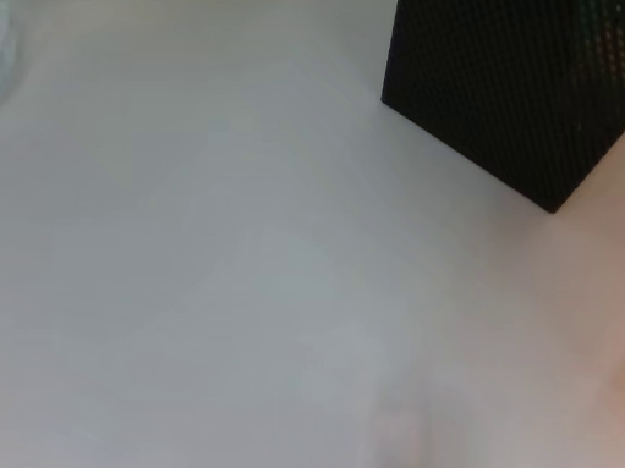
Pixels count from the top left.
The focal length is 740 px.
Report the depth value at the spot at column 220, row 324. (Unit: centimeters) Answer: 23.2 cm.
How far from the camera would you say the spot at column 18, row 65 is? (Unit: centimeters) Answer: 26.3 cm.
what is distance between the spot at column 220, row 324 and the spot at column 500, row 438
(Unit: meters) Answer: 0.091 m.
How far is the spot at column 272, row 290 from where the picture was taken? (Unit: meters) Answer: 0.236 m.
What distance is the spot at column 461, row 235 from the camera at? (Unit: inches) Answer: 9.6 in.
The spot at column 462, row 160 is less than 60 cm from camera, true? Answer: Yes.
